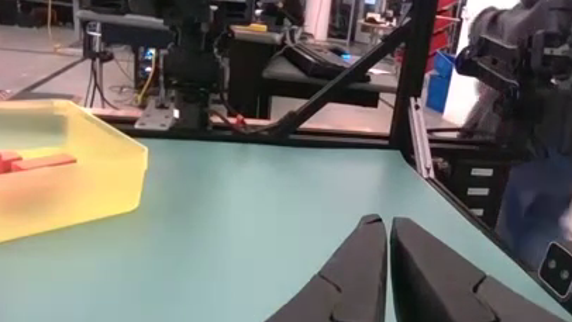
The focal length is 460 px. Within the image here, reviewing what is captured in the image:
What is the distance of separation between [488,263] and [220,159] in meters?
0.308

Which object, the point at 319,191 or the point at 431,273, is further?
the point at 319,191

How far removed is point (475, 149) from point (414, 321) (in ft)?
2.528

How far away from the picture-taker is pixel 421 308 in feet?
0.244

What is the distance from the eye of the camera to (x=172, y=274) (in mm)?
347

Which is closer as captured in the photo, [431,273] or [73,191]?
[431,273]

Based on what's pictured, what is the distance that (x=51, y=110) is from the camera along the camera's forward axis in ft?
1.984

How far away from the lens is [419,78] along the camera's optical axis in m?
0.721

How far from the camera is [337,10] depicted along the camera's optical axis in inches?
145.99

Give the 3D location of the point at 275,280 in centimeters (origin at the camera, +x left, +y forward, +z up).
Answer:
(0.7, 34.4, -8.9)

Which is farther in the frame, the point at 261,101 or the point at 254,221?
the point at 261,101

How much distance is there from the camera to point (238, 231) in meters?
0.404

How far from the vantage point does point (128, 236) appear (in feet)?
1.270

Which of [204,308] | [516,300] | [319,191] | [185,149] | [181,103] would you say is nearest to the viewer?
[516,300]

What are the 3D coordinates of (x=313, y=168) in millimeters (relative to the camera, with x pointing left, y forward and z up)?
(-34, 535, -8)

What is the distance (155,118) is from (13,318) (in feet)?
1.246

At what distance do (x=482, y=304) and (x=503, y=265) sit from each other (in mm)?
363

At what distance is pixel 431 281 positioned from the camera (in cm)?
7.0

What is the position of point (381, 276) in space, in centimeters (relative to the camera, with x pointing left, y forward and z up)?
(-1.6, 7.3, -1.9)

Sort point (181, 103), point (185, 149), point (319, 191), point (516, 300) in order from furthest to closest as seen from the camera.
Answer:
point (181, 103), point (185, 149), point (319, 191), point (516, 300)

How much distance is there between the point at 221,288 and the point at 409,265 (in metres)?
0.271

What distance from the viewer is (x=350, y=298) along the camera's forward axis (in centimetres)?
6.5
